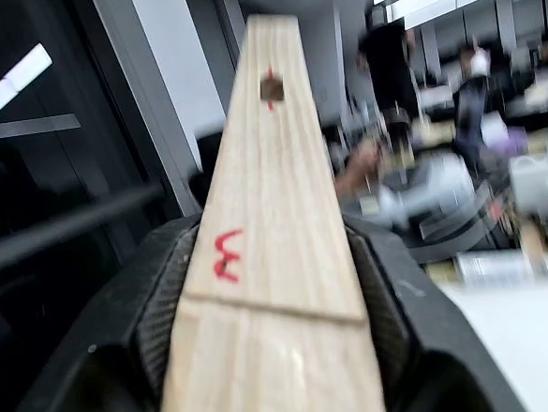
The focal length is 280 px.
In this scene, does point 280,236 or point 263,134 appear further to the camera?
point 263,134

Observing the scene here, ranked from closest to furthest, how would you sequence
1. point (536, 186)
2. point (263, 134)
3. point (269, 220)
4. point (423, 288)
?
1. point (423, 288)
2. point (269, 220)
3. point (263, 134)
4. point (536, 186)

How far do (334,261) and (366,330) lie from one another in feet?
0.057

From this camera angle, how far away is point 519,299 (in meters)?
0.355

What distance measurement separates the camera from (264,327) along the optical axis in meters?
0.059

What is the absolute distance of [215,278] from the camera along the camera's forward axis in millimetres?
66

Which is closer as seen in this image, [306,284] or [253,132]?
[306,284]

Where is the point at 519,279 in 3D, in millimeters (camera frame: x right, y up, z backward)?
(327, -98, -376)

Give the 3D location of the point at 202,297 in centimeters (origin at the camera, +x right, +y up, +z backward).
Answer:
(-1.6, -2.0, -6.3)

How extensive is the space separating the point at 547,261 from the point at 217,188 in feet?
1.600

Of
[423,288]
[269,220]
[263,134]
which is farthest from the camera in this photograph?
[263,134]

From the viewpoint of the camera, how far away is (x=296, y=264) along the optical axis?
0.070 m

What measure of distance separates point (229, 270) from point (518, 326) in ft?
1.325

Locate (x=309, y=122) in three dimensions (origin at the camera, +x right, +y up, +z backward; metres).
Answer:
(0.014, 0.032, -0.109)

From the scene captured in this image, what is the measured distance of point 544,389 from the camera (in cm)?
25.0

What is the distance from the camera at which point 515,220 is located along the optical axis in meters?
0.519

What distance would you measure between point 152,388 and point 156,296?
0.016 m

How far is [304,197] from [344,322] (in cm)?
3.7

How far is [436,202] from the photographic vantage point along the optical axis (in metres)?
0.544

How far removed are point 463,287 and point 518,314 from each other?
7.7 cm

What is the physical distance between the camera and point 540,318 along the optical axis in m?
0.320

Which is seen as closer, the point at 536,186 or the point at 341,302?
the point at 341,302

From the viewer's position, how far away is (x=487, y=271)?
39.0 cm
